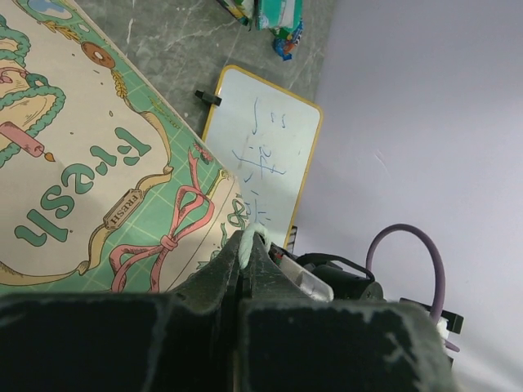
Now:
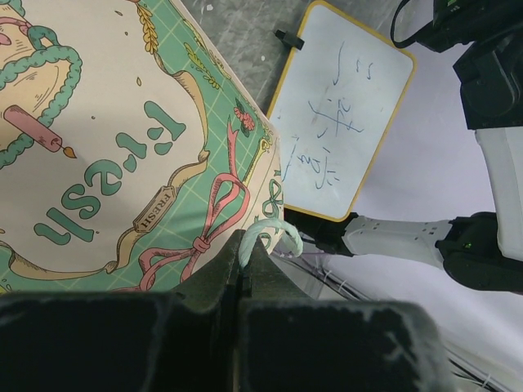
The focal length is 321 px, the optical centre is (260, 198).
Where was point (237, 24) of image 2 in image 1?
[158, 86]
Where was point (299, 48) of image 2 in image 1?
[217, 104]
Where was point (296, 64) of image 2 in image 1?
[216, 119]
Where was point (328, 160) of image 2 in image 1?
[258, 202]
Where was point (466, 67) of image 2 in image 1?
moved
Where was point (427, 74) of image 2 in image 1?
[339, 123]
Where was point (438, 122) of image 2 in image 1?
[355, 163]
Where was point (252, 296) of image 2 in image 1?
on the gripper
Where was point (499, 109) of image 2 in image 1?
moved
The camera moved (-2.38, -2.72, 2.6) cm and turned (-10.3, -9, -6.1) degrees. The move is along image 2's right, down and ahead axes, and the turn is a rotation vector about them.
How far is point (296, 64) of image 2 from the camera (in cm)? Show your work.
Match in image 1: (216, 119)
Lens distortion: small
Without the rotation = (216, 119) rotated by (10.3, 9, 6.1) degrees = (278, 53)
Disparity in x = 278 - 296 = -18 px
Pixels from centre = 278 - 260 = 18 px
Depth = (focal length · move right - pixels from centre · move ahead) / disparity = (321 · (-2.38) - 18 · 2.6) / (-18) = (-763.98 - 46.8) / (-18) = -810.78 / (-18) = 45.0 cm
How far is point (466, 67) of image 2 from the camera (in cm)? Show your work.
Match in image 1: it moved, so can't triangulate
Depth by eye ≈ 26.7 cm
